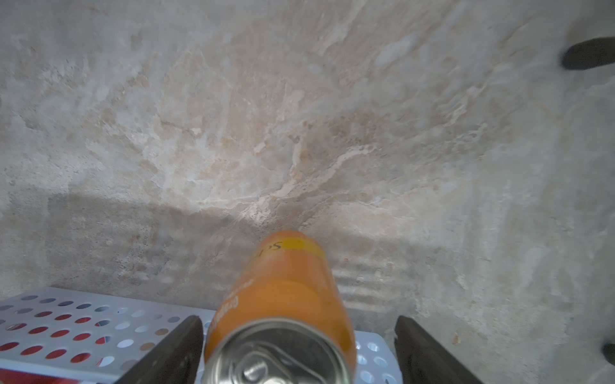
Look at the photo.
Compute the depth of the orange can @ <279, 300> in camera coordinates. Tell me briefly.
I'd estimate 0.083m.
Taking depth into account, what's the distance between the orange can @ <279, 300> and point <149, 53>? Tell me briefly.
~0.211m
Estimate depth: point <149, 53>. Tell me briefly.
About 0.177m.
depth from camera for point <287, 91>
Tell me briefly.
0.178m, roughly.
